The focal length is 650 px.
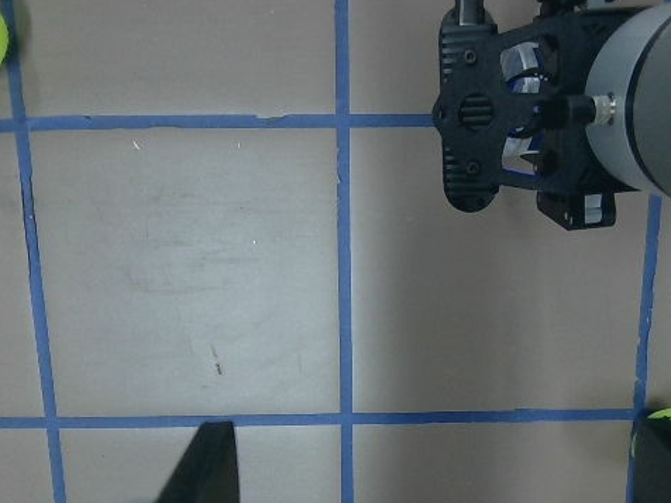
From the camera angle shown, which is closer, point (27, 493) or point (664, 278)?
point (664, 278)

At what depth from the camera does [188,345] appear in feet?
1.72

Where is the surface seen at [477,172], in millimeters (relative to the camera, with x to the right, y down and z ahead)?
(64, -36, 293)

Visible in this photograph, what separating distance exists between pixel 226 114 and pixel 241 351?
184 mm

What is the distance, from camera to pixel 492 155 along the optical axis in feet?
0.95

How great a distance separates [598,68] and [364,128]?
245 millimetres

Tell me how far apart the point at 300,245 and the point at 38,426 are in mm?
257

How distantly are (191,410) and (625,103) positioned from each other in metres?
0.41

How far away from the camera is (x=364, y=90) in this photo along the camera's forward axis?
49.8 centimetres

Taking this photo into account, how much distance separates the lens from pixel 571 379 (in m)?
0.51

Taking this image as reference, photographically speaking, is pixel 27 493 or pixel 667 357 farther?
pixel 27 493

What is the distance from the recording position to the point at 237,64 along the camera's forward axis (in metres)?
0.50

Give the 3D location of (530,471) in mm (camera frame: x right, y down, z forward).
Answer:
(159, 180, 519)

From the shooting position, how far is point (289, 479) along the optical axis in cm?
53.0

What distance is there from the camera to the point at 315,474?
528 mm

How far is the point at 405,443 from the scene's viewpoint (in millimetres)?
522

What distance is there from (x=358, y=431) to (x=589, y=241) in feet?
0.78

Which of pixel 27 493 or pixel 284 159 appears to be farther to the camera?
pixel 27 493

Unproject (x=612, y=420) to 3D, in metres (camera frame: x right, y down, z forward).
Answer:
(0.224, 0.137, 0.512)

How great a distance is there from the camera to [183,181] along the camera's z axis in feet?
1.68

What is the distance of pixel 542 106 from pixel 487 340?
0.27 metres
